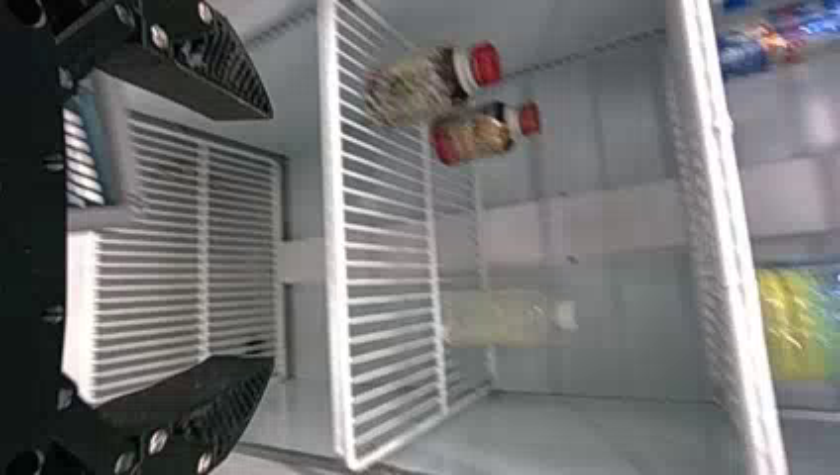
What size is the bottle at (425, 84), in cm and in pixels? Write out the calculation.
Real size ≈ 13.2 cm
Edges: (367, 106), (498, 59)
Size in pixels = √((498 - 367)² + (106 - 59)²) = 139 px
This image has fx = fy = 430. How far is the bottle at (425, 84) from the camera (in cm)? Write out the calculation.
Distance from the camera = focal length × real size / size in pixels = 430 × 13.2 / 139 = 40.8 cm
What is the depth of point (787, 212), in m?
0.48
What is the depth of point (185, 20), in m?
0.13
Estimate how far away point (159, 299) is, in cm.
71.0
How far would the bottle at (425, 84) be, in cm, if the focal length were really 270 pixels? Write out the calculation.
Distance from the camera = focal length × real size / size in pixels = 270 × 13.2 / 139 = 25.6 cm
